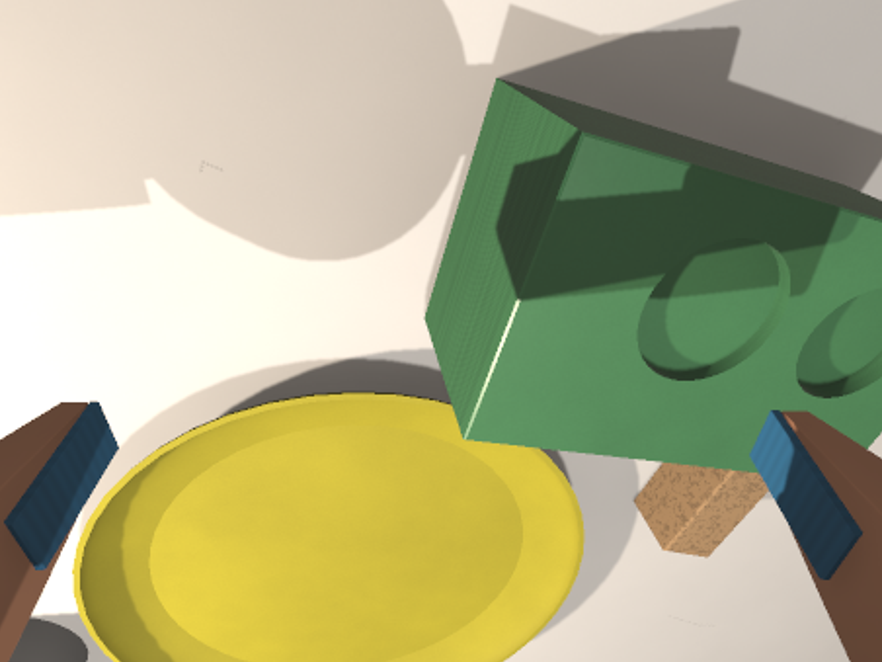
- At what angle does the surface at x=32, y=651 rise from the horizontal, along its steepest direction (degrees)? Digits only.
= 90
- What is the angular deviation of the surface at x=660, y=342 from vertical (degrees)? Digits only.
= 90
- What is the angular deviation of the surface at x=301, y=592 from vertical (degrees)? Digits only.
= 90
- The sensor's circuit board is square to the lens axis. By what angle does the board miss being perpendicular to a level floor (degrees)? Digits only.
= 59
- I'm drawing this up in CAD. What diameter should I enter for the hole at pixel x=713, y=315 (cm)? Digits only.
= 3
